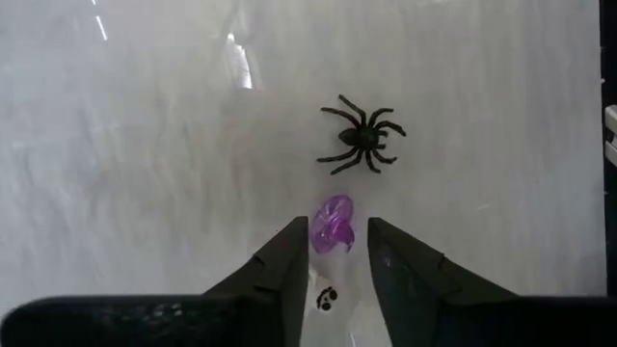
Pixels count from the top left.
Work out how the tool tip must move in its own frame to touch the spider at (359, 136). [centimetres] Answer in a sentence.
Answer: The three-part move needed to put the fingertips on the spider at (359, 136) is 0.8 centimeters to the right, 2.9 centimeters up and 1.9 centimeters forward.
